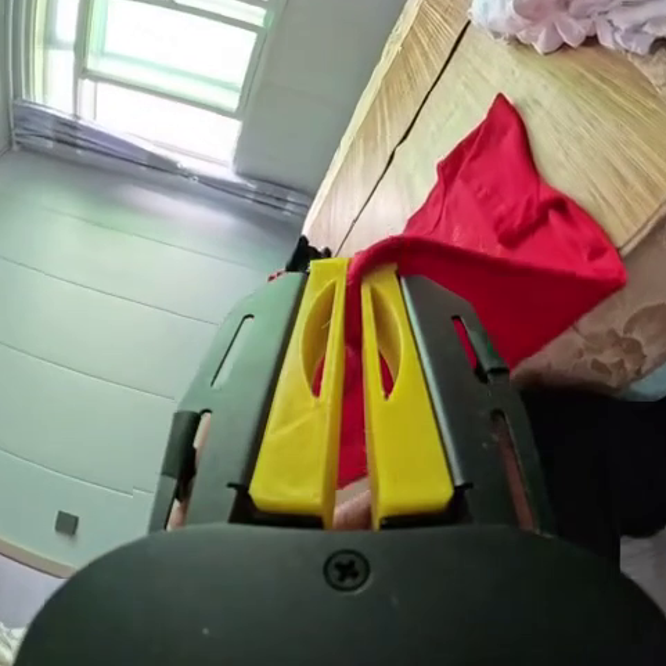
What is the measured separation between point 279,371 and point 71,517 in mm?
2192

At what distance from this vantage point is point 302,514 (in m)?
0.065

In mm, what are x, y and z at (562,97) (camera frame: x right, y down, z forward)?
(290, -289, 373)

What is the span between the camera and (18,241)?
2.106 meters

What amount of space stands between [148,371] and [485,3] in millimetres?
2261

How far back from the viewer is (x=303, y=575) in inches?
1.94

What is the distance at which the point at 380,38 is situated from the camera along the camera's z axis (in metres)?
1.903

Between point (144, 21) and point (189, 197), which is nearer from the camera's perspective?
point (144, 21)

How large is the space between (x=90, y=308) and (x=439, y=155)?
2256 millimetres

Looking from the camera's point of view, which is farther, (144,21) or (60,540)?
(144,21)

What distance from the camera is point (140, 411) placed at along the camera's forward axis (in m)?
1.986

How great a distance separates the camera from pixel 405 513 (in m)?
0.064

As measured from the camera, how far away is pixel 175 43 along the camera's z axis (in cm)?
205.6

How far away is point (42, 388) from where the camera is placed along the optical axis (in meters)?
1.805

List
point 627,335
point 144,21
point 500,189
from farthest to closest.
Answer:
point 144,21 > point 500,189 > point 627,335

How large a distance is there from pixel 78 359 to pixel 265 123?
1978 mm

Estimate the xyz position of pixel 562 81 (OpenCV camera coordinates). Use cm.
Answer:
(29.7, -31.8, 37.3)

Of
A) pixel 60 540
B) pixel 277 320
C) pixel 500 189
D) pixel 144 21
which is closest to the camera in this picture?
pixel 277 320

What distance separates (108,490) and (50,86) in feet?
9.890

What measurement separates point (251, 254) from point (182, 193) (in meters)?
0.794

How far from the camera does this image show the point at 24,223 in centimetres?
217.3

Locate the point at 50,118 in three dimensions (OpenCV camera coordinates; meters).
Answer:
(-2.280, -1.583, 2.280)

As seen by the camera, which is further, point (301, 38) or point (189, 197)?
point (189, 197)
